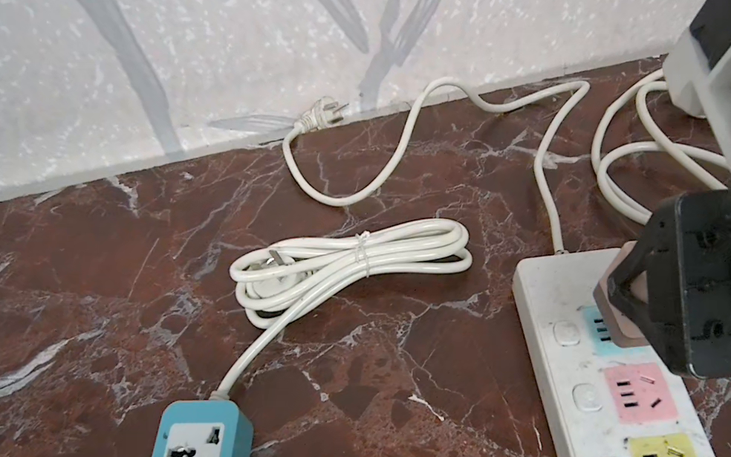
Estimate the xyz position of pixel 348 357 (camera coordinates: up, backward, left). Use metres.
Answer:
(-0.088, -0.350, 0.012)

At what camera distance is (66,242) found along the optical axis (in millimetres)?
447

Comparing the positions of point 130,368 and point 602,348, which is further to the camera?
point 130,368

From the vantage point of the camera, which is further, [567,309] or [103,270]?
[103,270]

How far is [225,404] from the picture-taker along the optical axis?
30.3cm

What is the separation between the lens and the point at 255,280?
0.353 metres

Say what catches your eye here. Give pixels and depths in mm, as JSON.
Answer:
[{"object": "blue socket", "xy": [596, 327], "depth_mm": 313}]

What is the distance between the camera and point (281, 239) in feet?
1.398

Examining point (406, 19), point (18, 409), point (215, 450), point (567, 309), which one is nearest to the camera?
point (215, 450)

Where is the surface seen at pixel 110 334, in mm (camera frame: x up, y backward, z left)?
(-78, -383, 195)

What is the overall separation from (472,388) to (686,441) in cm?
12.6

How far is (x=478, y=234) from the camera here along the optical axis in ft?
1.344

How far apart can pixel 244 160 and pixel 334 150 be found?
0.086 metres

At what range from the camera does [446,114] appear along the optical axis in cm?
50.7

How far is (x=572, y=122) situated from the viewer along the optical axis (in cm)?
48.1

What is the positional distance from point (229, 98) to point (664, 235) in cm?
42.2

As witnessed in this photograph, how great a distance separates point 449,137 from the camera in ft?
1.596

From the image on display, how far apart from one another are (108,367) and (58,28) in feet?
0.875
